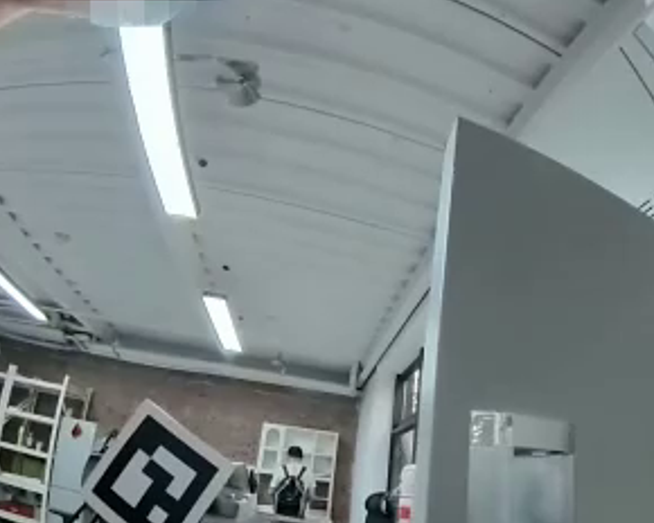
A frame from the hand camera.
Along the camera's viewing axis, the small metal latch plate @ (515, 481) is 0.07 meters out.
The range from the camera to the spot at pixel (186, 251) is 3.08 meters.
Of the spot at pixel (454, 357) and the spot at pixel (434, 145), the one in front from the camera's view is the spot at pixel (454, 357).
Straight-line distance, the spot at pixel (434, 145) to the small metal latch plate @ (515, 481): 1.99 meters.
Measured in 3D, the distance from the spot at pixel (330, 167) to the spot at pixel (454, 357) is 2.15 meters.
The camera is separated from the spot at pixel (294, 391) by 4.57 meters.
